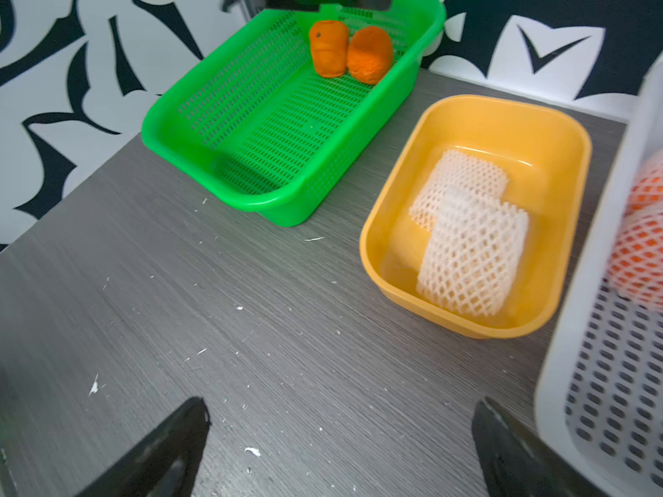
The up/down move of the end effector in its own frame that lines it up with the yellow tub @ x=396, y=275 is 70 mm down.
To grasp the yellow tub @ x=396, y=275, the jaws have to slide right.
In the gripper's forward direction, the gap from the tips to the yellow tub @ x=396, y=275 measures 198 mm.
